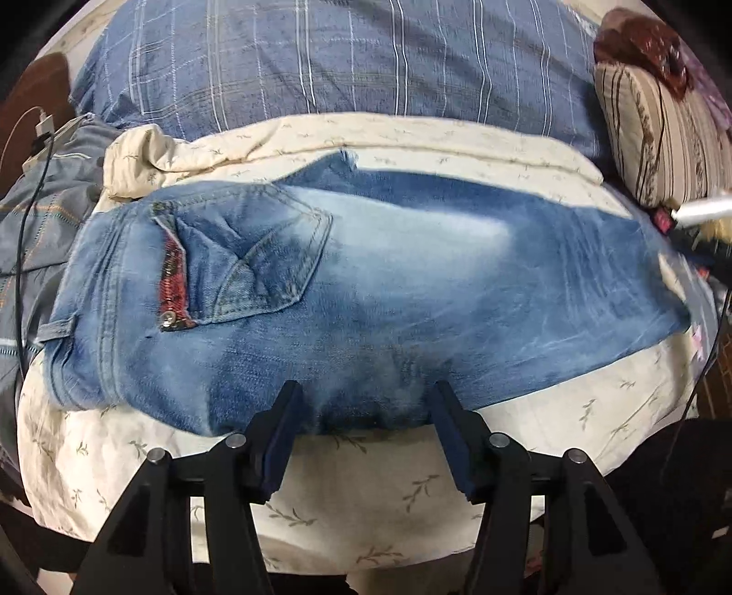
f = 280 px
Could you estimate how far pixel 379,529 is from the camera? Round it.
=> approximately 11 centimetres
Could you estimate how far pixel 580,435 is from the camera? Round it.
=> approximately 13 centimetres
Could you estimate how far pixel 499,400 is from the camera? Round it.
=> approximately 15 centimetres
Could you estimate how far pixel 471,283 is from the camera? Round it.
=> approximately 17 centimetres
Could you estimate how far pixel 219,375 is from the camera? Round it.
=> approximately 13 centimetres
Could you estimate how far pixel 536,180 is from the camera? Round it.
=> approximately 28 centimetres
